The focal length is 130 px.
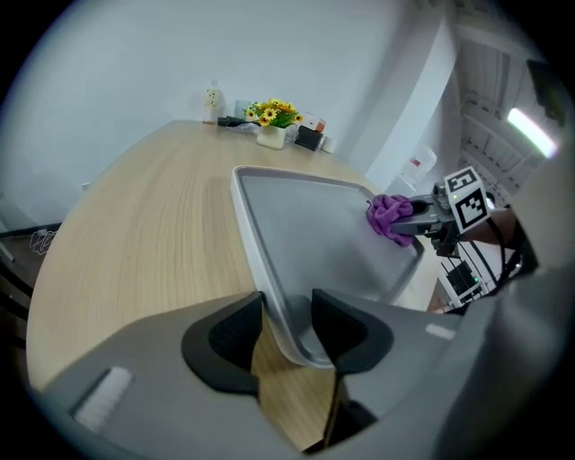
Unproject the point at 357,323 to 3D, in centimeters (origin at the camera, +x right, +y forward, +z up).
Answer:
(3.3, 5.2, -4.5)

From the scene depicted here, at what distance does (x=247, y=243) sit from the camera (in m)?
0.128

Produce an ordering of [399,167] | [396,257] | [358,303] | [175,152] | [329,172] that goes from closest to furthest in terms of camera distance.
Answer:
[358,303], [396,257], [175,152], [329,172], [399,167]

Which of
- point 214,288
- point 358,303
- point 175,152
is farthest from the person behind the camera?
point 175,152

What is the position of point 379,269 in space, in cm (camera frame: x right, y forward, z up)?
(13.5, 17.1, -5.8)

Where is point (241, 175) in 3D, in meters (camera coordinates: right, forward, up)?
(-0.077, 0.212, 0.090)

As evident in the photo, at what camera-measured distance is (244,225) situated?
0.436ft

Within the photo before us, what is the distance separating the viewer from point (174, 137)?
0.985ft

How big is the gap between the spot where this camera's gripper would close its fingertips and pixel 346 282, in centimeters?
6.4

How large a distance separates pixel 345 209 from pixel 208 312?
0.266m

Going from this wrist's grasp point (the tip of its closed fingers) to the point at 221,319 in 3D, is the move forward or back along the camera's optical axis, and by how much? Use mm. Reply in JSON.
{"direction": "back", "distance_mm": 53}

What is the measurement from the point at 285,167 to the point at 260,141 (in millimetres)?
194

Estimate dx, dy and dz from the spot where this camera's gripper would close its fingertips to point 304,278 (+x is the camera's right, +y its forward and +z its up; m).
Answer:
(0.008, 0.015, 0.006)

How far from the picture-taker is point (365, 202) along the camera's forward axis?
1.080 ft

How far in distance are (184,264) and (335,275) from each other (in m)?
0.152

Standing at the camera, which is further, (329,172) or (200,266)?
(329,172)

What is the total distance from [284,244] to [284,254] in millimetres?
13

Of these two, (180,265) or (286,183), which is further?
(286,183)

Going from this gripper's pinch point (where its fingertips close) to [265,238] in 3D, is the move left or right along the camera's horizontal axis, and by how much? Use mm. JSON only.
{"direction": "left", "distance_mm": 31}

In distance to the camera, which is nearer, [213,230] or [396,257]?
[213,230]

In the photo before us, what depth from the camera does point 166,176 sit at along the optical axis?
0.577 feet

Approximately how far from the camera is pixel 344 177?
0.492 metres

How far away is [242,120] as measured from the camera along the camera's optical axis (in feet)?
1.665

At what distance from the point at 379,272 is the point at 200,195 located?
0.911ft

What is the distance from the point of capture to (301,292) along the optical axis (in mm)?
114

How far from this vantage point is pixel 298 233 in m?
0.166

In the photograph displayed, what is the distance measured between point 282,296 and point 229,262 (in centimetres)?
5.8
